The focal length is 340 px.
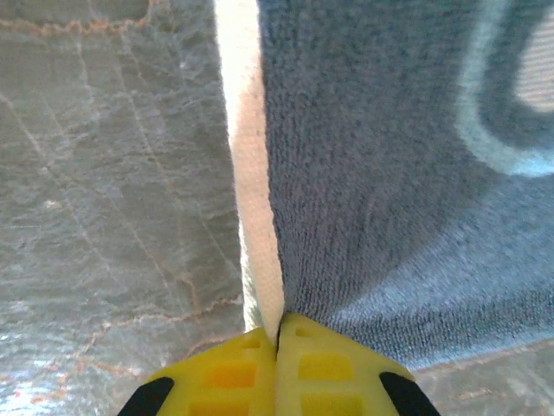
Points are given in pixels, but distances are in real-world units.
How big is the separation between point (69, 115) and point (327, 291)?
83mm

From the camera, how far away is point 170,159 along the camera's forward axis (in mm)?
80

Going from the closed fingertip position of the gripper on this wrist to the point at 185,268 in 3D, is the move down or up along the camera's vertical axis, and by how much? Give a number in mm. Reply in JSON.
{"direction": "up", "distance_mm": 18}

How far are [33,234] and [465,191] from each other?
118mm

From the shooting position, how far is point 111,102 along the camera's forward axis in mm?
72

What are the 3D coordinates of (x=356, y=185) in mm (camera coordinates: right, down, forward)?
(23, -6, 92)

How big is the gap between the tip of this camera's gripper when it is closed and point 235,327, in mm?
19

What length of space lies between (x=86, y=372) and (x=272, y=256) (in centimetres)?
6.6

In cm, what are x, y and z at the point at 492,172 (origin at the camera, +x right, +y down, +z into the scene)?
(6.6, -1.1, 10.1)

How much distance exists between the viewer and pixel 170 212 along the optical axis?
86mm

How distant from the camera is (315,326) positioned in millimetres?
85

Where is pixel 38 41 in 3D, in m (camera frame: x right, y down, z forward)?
(-0.045, -0.032, 0.064)

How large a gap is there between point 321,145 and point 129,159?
4.6 centimetres

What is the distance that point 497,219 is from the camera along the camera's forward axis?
111 millimetres

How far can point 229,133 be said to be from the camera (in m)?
0.081

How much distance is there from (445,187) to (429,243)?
19mm

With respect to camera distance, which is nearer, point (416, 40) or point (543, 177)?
point (416, 40)

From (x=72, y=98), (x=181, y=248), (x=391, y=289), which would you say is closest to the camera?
(x=72, y=98)

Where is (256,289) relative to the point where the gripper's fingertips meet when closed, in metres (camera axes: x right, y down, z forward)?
(-0.006, -0.012, 0.001)

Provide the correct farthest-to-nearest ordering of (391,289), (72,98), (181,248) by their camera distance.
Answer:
1. (391,289)
2. (181,248)
3. (72,98)

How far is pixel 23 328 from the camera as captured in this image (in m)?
0.090

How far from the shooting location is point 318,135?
8.4cm

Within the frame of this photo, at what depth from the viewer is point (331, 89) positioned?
0.080 meters

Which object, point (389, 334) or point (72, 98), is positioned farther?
point (389, 334)

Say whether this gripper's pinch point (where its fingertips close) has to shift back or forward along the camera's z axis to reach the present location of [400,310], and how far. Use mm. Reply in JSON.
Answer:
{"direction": "forward", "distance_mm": 27}

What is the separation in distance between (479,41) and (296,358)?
0.085 meters

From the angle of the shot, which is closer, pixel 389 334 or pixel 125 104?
pixel 125 104
